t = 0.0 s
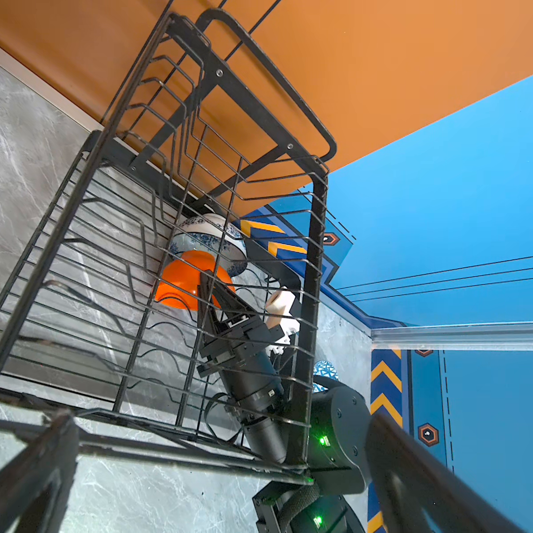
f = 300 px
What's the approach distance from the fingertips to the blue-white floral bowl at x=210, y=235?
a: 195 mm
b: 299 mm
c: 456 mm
b
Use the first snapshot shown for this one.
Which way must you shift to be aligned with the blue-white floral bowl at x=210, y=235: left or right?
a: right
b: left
b
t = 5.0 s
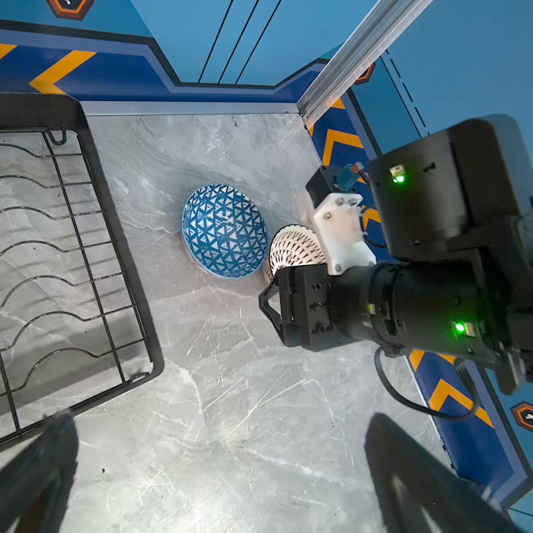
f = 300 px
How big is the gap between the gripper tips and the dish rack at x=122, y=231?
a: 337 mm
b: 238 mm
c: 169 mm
b
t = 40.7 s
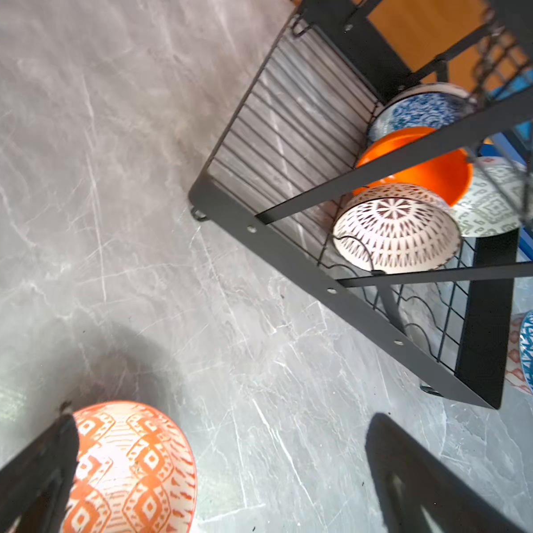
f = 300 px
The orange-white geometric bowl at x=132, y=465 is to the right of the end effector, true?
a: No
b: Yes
a
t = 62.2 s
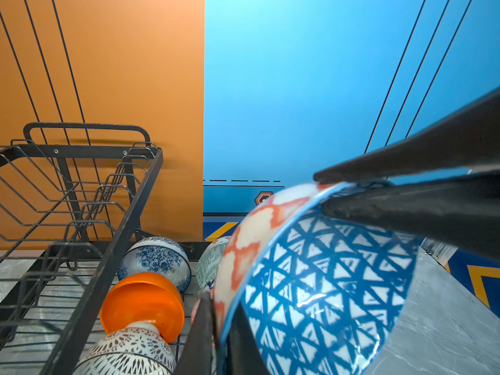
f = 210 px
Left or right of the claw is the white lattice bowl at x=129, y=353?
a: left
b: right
a
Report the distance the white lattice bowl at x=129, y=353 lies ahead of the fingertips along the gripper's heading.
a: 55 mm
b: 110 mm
a
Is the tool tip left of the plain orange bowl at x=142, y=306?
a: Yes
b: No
b
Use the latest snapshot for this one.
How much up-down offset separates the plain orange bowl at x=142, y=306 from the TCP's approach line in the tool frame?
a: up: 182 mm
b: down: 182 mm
b
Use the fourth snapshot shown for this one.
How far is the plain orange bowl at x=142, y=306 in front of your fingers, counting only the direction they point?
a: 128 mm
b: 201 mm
a
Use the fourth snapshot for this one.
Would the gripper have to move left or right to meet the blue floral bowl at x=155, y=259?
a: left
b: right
a
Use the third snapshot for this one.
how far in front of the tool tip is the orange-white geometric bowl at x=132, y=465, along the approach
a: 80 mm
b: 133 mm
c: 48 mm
a
